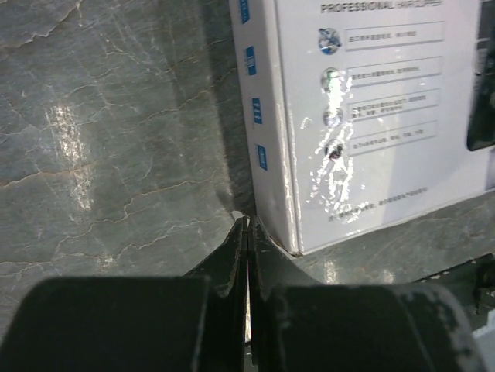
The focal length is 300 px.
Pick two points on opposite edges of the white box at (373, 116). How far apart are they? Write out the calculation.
Physical span ≈ 16.1 cm
Opposite edges: (247, 129), (471, 107)
Span in the image = √((471 - 247)² + (129 - 107)²) = 225 px
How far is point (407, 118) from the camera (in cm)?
19.7
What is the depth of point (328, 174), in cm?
18.6
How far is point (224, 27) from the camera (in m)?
0.199
